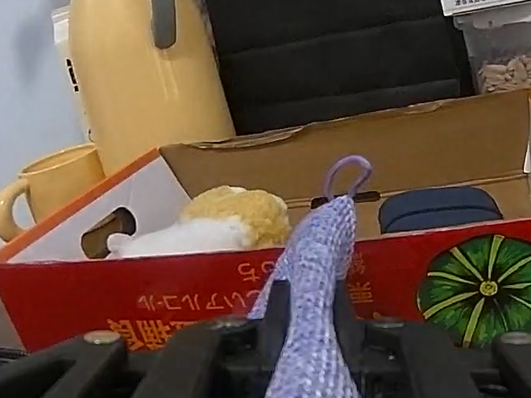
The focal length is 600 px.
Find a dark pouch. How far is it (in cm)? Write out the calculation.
Location: (437, 206)
Endpoints: (378, 214), (495, 202)
Apparent span = √((495 − 378)² + (214 − 202)²) = 118 px
Real span ≈ 7.0 cm
Depth = focal length × real span / apparent span = 600 × 7.0 / 118 = 35.6 cm
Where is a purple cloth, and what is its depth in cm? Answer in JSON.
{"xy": [316, 296], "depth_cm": 11.4}
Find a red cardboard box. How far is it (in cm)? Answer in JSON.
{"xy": [223, 296], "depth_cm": 27.3}
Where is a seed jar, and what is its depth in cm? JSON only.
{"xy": [527, 47], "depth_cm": 51.8}
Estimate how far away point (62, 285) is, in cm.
30.5
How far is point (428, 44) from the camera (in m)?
0.560
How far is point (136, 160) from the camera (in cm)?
49.2
